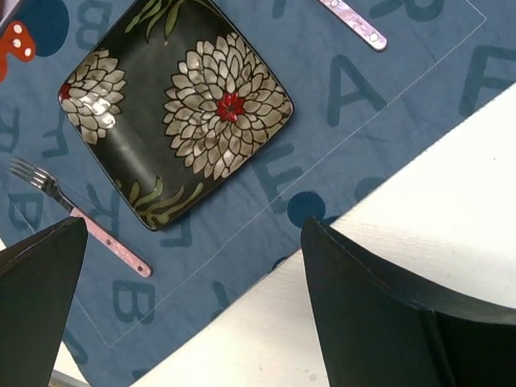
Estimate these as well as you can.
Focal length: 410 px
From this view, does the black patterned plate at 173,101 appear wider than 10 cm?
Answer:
yes
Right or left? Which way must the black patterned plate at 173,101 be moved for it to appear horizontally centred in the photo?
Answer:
right
